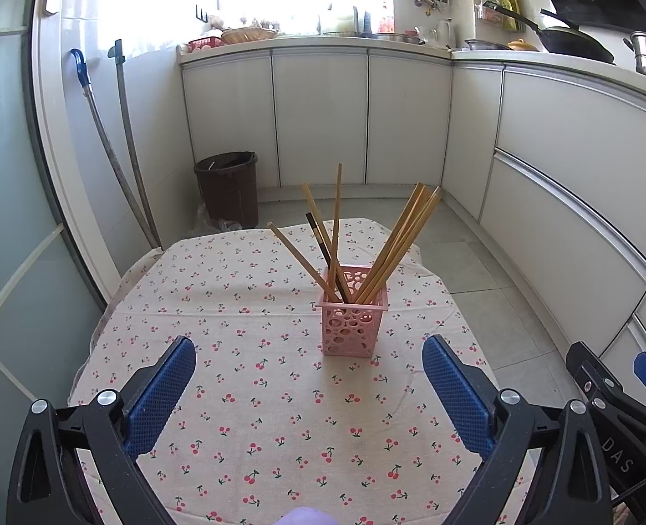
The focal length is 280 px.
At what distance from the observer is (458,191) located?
3.769 ft

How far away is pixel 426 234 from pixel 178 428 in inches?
42.66

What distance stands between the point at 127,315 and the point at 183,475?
12.22 inches

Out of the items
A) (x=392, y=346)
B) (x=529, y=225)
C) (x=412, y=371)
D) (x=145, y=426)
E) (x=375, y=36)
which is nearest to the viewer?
(x=145, y=426)

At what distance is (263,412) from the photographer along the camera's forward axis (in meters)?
0.293

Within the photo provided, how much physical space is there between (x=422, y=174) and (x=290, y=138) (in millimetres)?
652

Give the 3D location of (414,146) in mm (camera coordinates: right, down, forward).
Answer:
(429, -539, 1186)

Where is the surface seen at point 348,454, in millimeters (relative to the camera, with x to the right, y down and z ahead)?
(29, 207, 251)

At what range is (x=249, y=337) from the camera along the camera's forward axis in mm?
386

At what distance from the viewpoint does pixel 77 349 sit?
336mm

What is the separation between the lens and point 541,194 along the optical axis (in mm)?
625

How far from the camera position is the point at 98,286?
0.402 m

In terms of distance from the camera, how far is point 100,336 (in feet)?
1.177

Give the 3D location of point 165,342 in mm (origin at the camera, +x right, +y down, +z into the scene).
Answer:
(-238, 123, 366)

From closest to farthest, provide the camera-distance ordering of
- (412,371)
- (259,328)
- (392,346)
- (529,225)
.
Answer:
(412,371), (392,346), (259,328), (529,225)

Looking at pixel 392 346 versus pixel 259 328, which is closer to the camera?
pixel 392 346

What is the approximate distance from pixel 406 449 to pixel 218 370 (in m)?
0.255

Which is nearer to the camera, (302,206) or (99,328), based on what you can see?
(99,328)

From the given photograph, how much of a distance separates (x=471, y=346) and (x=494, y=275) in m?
0.665

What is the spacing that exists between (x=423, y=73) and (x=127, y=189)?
47.32 inches

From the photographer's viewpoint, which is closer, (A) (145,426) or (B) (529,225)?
(A) (145,426)

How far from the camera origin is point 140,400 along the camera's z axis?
0.063 metres

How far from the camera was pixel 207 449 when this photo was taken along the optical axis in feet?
0.807
